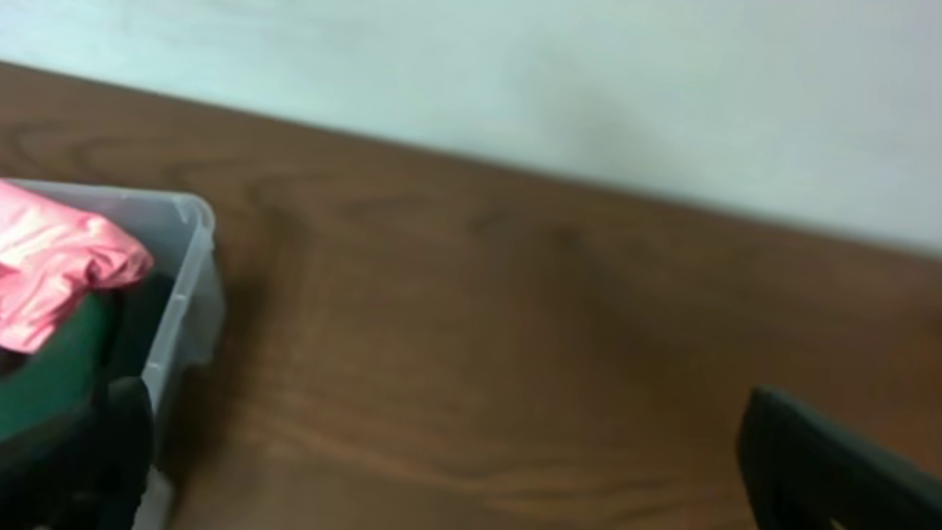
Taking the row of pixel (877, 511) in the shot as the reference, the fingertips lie above it.
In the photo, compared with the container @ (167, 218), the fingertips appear lower.
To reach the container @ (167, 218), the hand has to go left.
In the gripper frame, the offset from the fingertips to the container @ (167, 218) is 8.8 inches left, 5.0 inches down and 13.9 inches forward.
